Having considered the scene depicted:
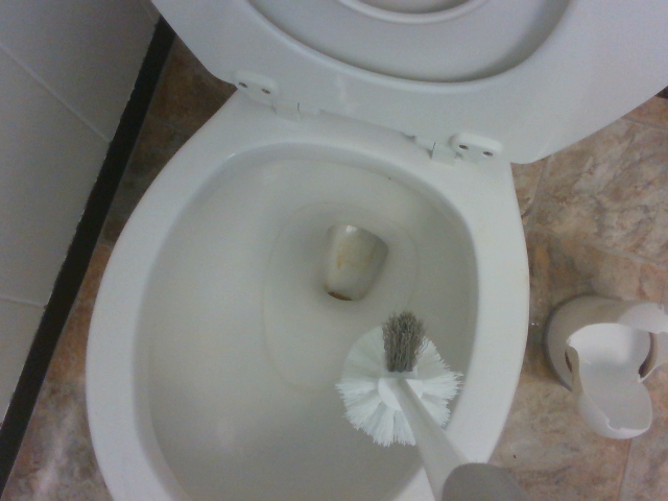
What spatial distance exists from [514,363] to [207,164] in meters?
0.303

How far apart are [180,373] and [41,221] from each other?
0.289m

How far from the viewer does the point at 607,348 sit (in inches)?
30.53

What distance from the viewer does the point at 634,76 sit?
35.8cm

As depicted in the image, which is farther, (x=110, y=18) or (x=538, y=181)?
(x=538, y=181)

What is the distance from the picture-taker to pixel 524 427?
33.49 inches

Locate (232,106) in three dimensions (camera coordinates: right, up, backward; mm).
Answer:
(-90, 120, -556)

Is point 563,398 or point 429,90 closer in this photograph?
point 429,90

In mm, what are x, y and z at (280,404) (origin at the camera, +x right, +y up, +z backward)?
(-54, -160, -633)

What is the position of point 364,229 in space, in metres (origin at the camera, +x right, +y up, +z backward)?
(0.038, 0.019, -0.801)

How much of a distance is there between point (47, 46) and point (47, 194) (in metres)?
0.167

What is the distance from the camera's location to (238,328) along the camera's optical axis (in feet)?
2.138

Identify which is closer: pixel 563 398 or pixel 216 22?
pixel 216 22

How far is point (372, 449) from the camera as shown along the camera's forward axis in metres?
0.558

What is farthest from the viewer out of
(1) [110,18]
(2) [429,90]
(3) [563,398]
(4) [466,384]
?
(3) [563,398]

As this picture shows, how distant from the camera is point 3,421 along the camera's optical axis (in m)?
0.778

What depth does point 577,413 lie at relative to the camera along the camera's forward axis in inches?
33.40

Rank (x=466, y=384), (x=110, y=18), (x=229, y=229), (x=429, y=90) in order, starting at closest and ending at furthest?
(x=429, y=90), (x=466, y=384), (x=229, y=229), (x=110, y=18)

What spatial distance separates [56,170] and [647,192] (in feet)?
2.533

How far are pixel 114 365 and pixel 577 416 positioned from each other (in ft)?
2.021

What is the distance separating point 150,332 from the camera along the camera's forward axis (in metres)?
0.543

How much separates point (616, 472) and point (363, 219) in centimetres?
48.4

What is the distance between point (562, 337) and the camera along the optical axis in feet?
2.777
